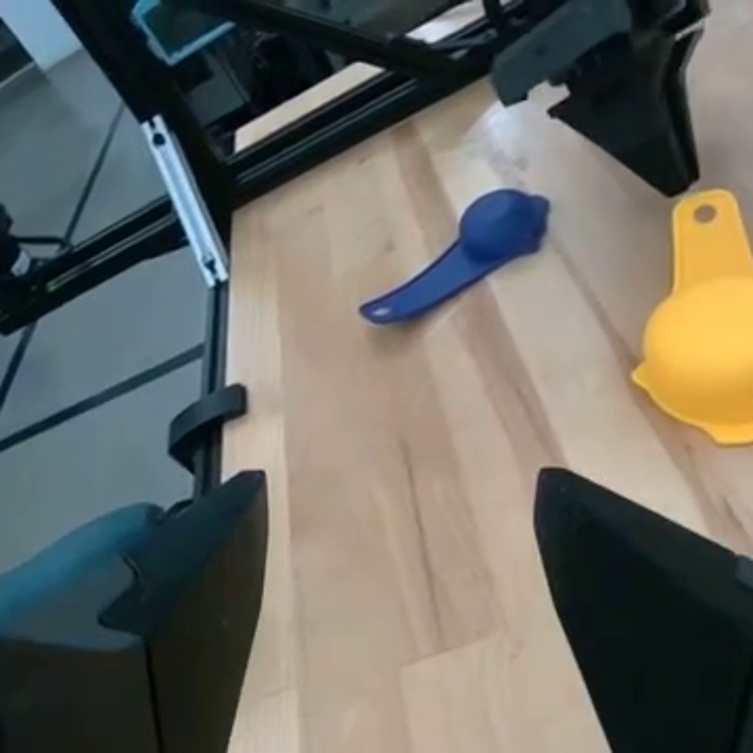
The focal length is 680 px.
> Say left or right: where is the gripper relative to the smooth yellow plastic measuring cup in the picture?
Left.
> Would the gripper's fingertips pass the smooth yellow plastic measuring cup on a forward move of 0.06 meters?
No.
